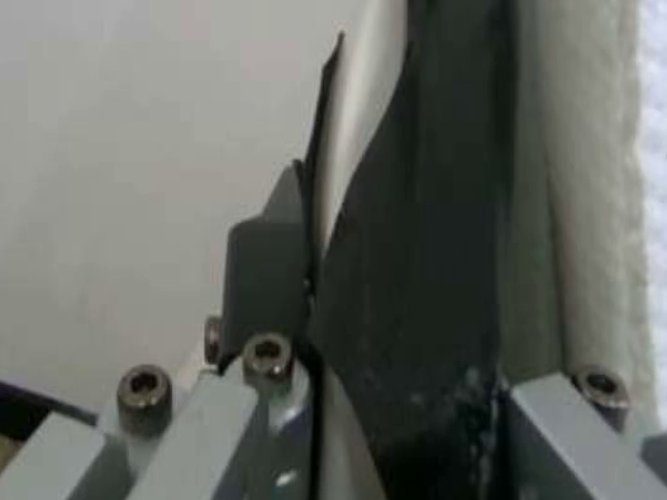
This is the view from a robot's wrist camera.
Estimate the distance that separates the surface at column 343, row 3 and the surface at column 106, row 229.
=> About 240 mm
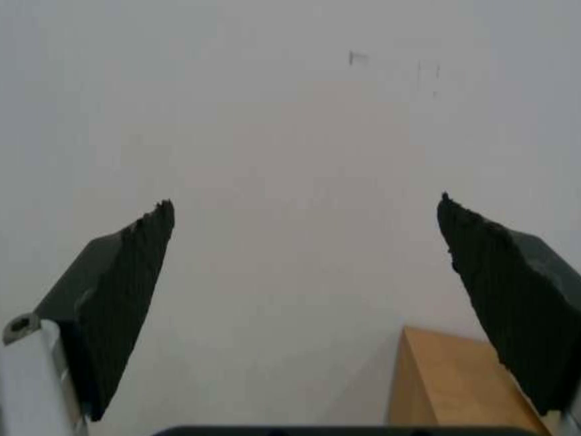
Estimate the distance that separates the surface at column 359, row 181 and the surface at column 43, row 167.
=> About 485 mm
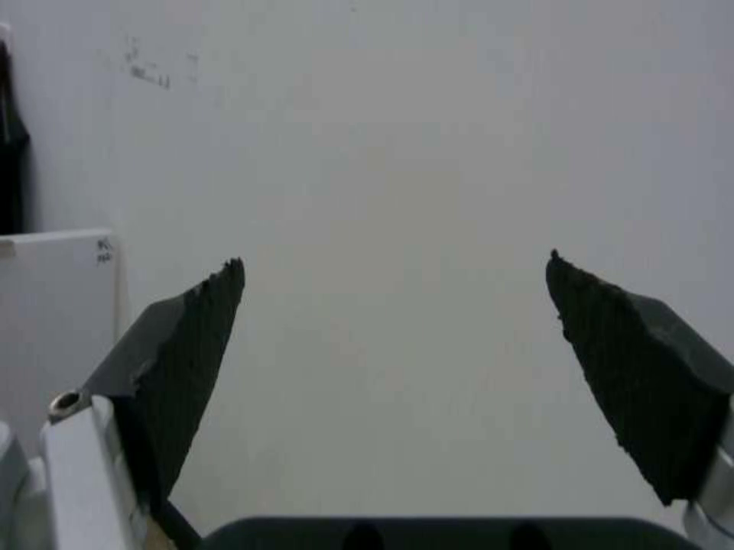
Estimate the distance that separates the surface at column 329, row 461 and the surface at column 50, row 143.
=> About 864 mm
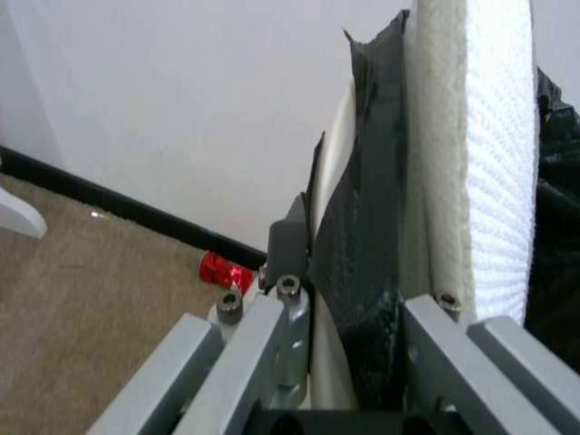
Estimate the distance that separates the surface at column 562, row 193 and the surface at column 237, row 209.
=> About 655 mm
